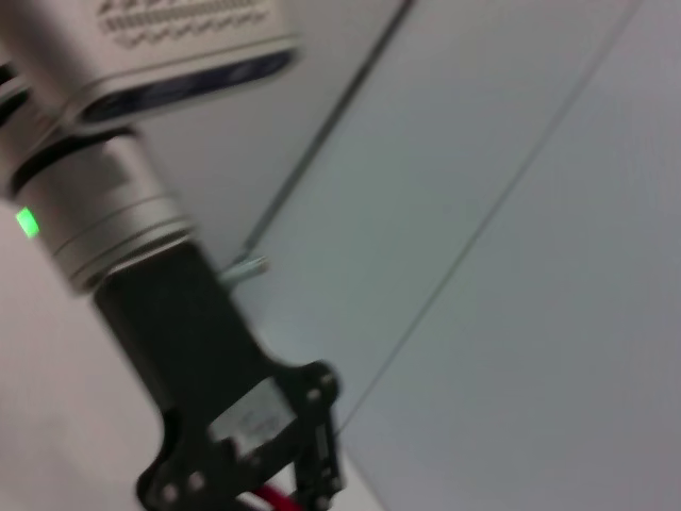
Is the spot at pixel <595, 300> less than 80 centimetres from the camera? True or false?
True.
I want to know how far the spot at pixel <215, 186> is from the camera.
Roughly 57.5 centimetres.
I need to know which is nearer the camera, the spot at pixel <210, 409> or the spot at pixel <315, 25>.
The spot at pixel <210, 409>.
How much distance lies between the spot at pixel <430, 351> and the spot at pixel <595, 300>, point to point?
Roughly 13.6 centimetres.
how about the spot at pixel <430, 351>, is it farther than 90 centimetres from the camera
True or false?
False.
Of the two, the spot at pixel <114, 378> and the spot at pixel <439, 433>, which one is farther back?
The spot at pixel <439, 433>.
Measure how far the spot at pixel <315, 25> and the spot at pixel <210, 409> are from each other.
Roughly 43.5 centimetres.
